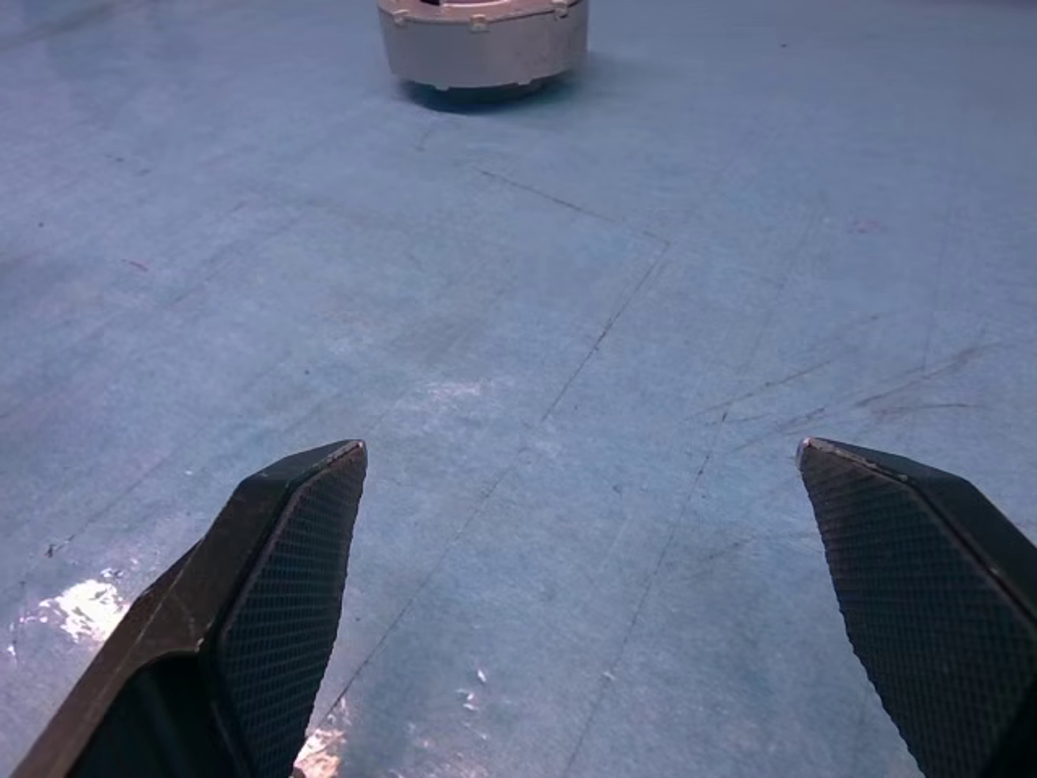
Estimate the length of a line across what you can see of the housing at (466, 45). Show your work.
Actual size ≈ 9.0 cm
Opposite edges: (384, 45), (585, 45)
Size in the image = 585 - 384 = 201 px
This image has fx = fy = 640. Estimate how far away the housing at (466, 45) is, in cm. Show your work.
Depth = focal length · actual size / size in the image = 640 · 9.0 / 201 = 28.7 cm
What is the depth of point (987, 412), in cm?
14.9
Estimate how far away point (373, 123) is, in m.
0.278
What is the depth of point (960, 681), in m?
0.066
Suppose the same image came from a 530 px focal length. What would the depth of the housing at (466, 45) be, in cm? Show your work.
Depth = focal length · actual size / size in the image = 530 · 9.0 / 201 = 23.7 cm
